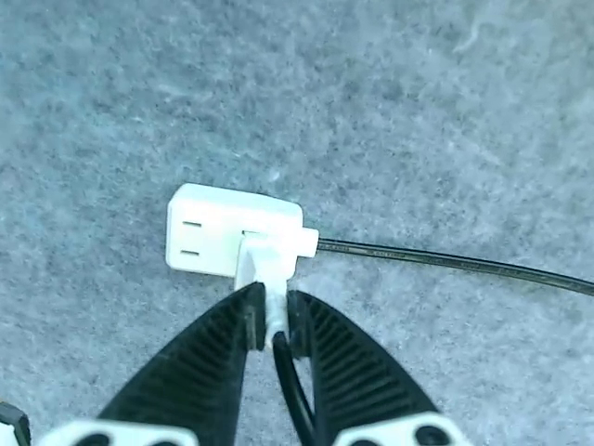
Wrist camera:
The surface at <576, 367> lies at roughly 7.5in from the camera.
Along the camera's viewing axis, the surface at <454, 328> is 7.2in out.
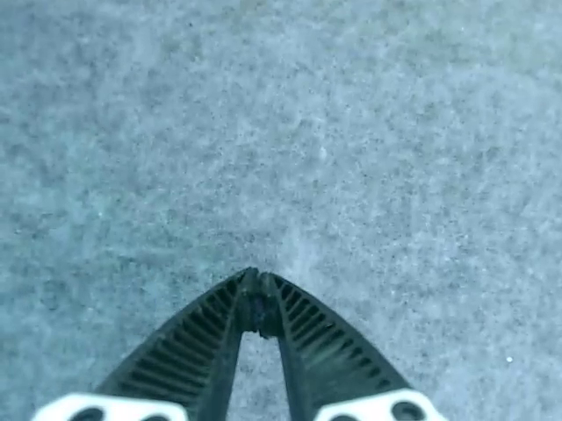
The surface at <511, 368> lies at roughly 5.8in from the camera.
Along the camera's viewing axis, the surface at <122, 89> is 5.7in out.
